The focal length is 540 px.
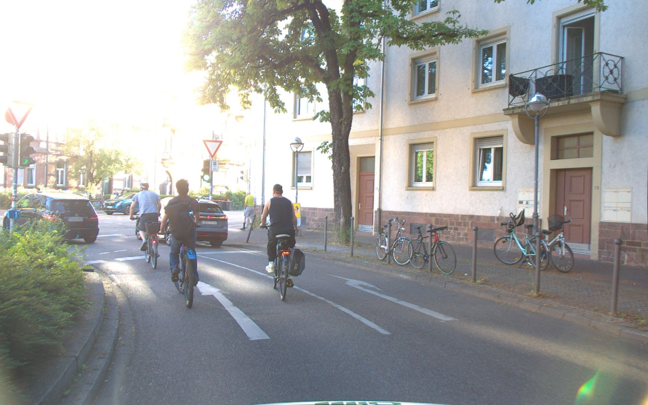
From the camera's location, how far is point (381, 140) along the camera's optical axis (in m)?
21.3

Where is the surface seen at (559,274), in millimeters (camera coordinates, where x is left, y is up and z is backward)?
(-4750, -1481, -11272)

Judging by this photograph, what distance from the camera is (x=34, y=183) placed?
151 feet

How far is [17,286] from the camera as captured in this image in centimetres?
424

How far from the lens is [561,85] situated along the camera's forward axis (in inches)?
561

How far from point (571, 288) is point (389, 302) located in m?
3.54

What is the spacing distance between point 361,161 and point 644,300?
15.6 metres

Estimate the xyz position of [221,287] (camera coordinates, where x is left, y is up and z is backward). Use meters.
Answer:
(1.92, -1.49, -9.66)

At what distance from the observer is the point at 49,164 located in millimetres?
46991

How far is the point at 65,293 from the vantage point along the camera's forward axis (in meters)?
5.44

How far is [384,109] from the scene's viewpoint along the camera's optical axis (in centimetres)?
2139

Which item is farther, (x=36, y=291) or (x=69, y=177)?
(x=69, y=177)

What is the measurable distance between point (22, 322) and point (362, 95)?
623 inches

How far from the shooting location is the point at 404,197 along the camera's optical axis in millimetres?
20476

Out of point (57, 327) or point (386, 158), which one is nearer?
point (57, 327)

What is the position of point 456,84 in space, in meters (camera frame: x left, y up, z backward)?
(-4.34, 3.74, -18.61)

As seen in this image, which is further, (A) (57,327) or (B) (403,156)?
(B) (403,156)

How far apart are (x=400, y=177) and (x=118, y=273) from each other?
1191 centimetres

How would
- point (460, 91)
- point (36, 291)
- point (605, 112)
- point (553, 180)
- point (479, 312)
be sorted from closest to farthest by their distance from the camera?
point (36, 291) < point (479, 312) < point (605, 112) < point (553, 180) < point (460, 91)

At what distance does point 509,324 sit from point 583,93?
10331 mm

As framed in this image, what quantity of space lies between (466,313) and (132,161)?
4410cm

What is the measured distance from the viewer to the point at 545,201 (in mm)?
15539

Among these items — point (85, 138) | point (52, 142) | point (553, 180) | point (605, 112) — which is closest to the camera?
point (605, 112)
